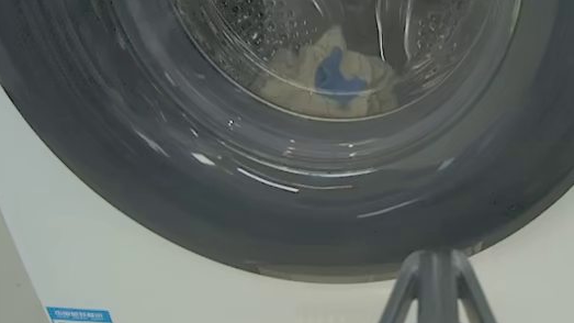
Prompt: So how far away from us is the spot at pixel (217, 85) in this picture, in millimeters? Digits only.
Response: 504

Prompt: what depth is the spot at pixel (380, 118) at
Give it in millimeters. Digits only.
Response: 487

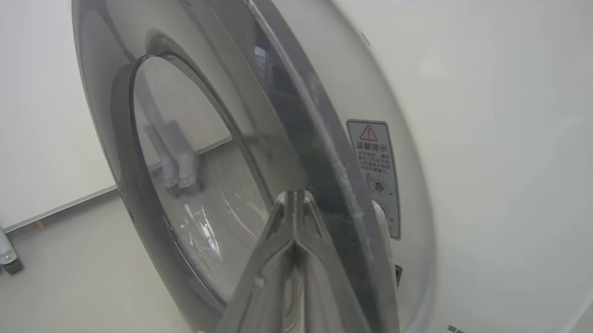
Prompt: So how far away from us is the warning label at (377, 176) in this picture, in millimeters? Digits only.
Response: 174

Prompt: what depth is the spot at pixel (10, 79) at
Give it in millimeters. Digits only.
Response: 722

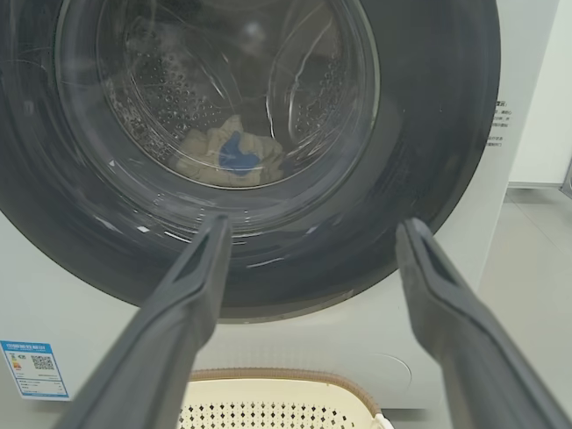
Prompt: So how far away from us is the cream basket at (277, 422) in this picture, in millimeters? Digits only.
Response: 564

Prompt: what depth is the spot at pixel (18, 373) at
Give it in millimeters. Digits only.
Response: 607

